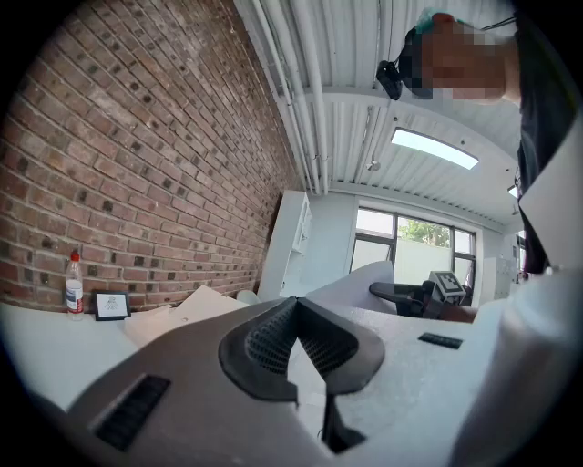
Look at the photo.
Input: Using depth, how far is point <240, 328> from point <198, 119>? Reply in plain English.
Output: Going straight from point <240, 328> to point <198, 119> covers 0.87 m.
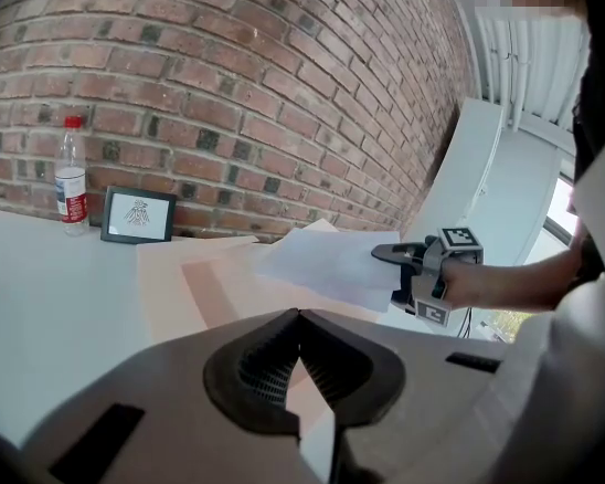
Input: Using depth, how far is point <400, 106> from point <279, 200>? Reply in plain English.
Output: Going straight from point <400, 106> to point <279, 200> covers 0.60 m.
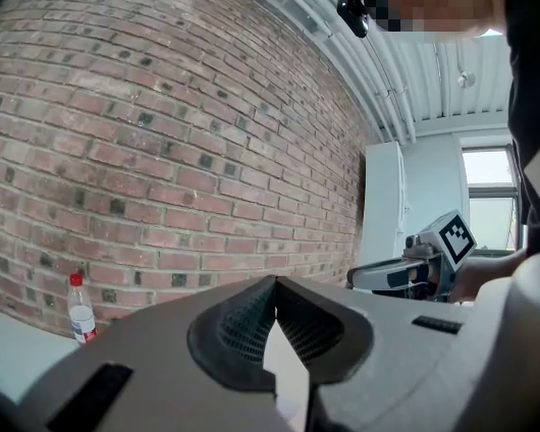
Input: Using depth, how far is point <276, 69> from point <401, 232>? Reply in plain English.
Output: Going straight from point <276, 69> to point <401, 232> covers 1.80 m.
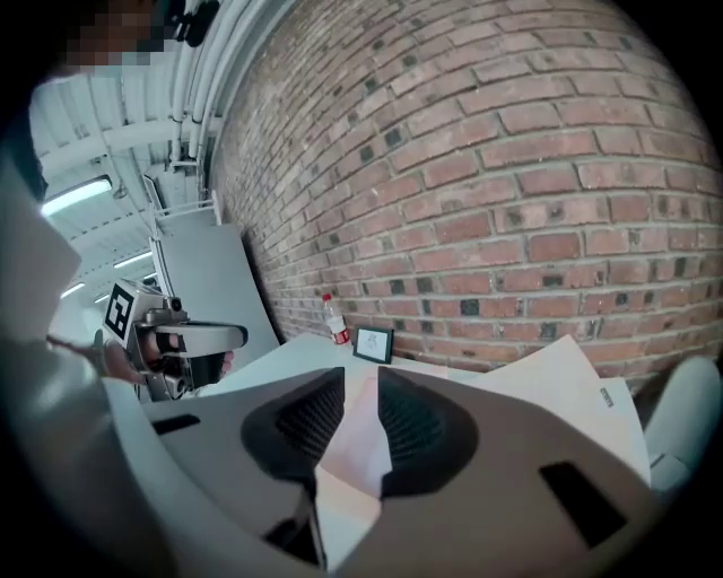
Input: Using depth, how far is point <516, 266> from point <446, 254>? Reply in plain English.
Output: Going straight from point <516, 266> to point <446, 254> covers 0.15 m.
